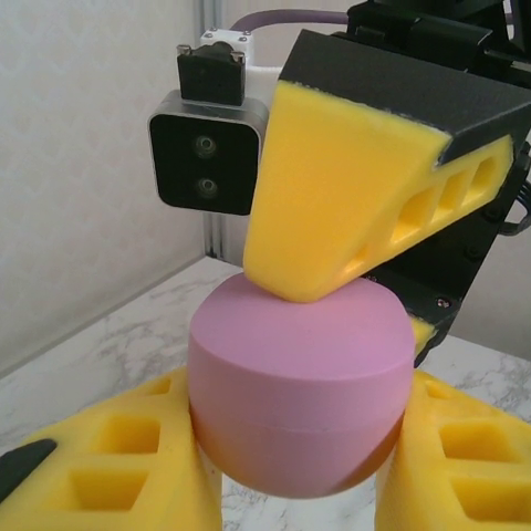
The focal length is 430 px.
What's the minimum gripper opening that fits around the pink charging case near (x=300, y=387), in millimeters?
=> 35
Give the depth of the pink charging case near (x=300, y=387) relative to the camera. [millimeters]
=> 58
